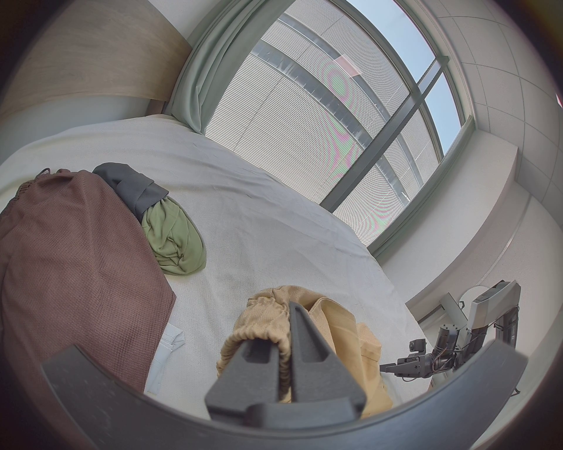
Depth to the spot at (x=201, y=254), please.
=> I'd estimate 8.9 inches.
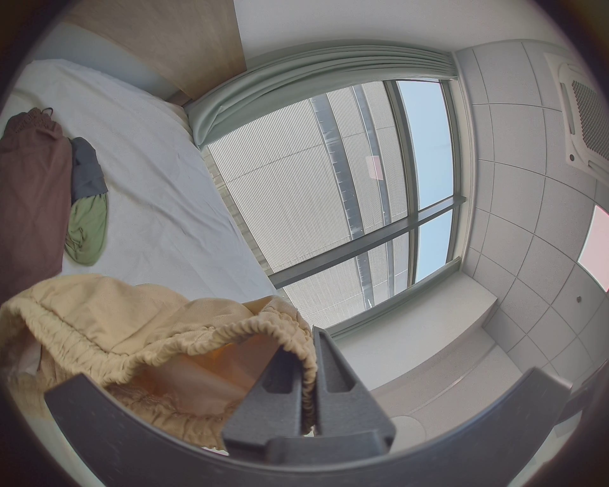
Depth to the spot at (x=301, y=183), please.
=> I'd estimate 48.8 inches.
